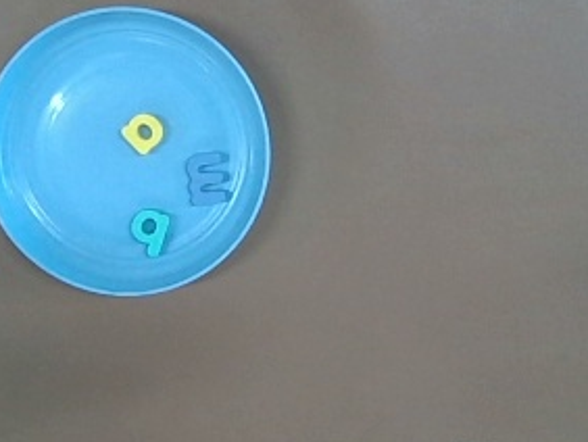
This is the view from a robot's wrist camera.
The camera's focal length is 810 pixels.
| depth of point column 299, row 203 (cm) | 58.2 |
| Euclidean point column 338, row 65–point column 532, row 11 (cm) | 14.2 |
| point column 532, row 11 depth value (cm) | 56.3 |
